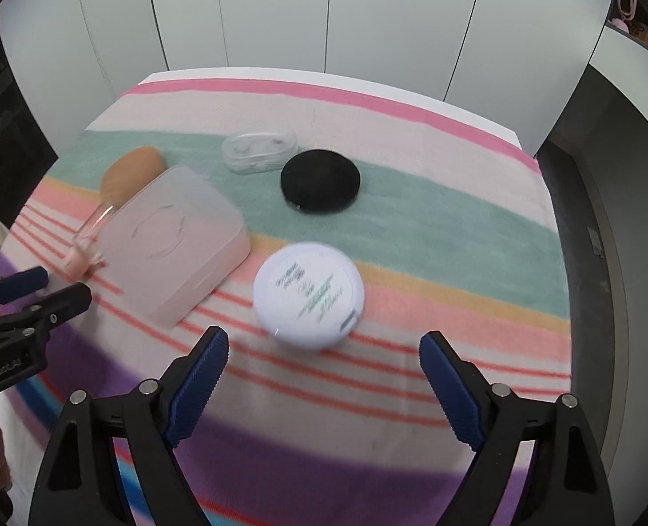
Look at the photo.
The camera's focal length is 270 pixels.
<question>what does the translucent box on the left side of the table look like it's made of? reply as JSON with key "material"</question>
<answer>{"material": "plastic"}</answer>
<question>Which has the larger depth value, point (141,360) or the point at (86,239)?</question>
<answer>The point at (86,239)</answer>
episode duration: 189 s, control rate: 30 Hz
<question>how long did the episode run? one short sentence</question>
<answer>The episode ran for 189 s.</answer>
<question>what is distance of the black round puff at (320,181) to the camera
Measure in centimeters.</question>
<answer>17.5 cm</answer>
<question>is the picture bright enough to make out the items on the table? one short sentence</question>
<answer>Yes, the lighting is good enough to see the items clearly.</answer>
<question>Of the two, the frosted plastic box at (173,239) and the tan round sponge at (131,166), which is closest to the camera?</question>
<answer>The frosted plastic box</answer>
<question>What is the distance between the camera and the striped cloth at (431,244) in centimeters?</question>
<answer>16.8 cm</answer>
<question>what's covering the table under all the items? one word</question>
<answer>tablecloth</answer>
